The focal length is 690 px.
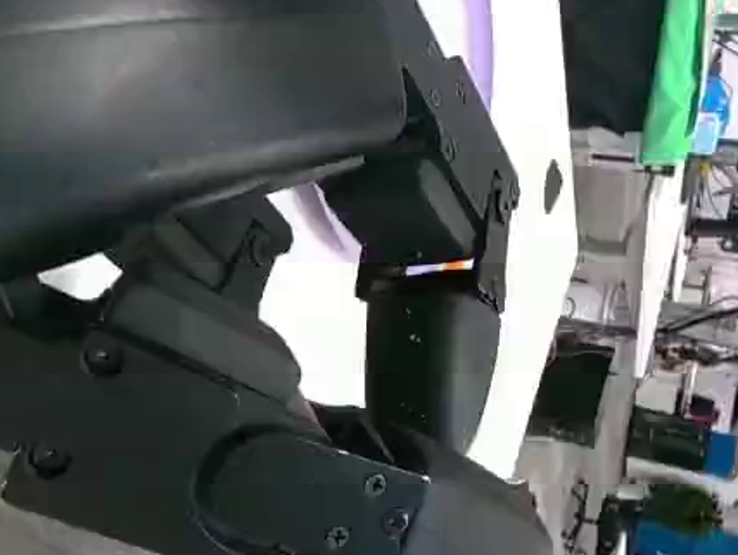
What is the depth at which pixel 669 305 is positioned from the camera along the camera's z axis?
2193 mm

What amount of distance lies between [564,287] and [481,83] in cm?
46.7

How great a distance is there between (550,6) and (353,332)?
15.41 inches

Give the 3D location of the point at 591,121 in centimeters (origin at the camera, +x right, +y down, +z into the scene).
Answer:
(32.7, -22.9, 99.3)

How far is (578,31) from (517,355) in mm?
479

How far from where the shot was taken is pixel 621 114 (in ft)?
3.167

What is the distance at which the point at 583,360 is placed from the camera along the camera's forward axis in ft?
7.874

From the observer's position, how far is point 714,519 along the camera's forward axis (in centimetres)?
432.4

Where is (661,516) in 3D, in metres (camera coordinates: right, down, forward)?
(2.019, 1.657, 4.482)

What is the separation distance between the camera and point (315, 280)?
0.321 meters

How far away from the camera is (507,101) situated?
532 millimetres

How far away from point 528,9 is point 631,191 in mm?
732

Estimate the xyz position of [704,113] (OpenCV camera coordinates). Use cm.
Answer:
(61.5, -30.3, 122.5)

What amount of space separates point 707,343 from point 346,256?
2.108 meters

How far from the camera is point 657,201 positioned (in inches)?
43.89

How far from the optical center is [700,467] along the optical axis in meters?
4.379

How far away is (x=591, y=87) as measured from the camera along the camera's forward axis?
37.52 inches
